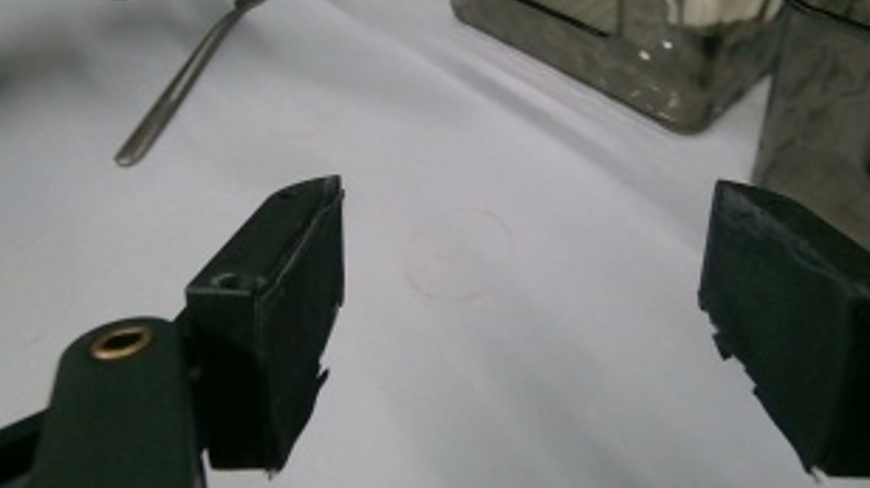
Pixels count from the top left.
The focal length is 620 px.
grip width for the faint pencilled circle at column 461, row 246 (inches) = 1.5
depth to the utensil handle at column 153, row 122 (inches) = 12.1
